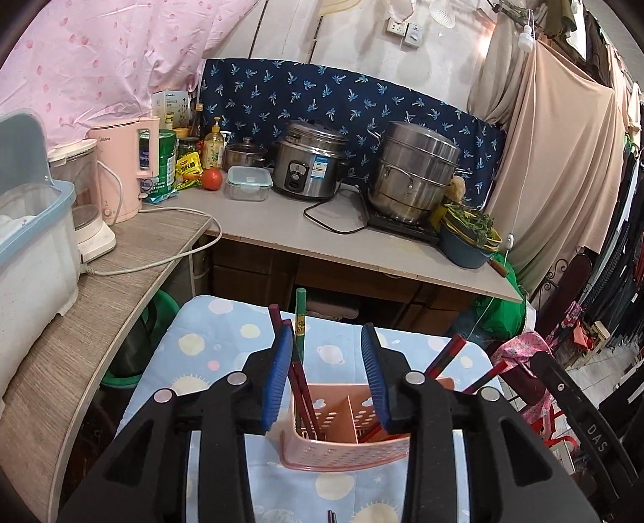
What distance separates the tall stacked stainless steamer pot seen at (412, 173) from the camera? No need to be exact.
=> 73 cm
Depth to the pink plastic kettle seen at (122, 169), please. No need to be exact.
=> 42 cm
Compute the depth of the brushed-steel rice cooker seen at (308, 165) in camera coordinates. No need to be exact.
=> 80 cm
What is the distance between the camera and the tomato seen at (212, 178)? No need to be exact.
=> 77 cm
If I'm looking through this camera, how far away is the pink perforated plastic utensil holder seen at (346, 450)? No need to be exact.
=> 19 cm
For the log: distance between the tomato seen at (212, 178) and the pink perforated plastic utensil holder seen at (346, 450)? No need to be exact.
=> 83 cm
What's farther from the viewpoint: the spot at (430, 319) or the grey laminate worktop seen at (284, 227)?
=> the spot at (430, 319)
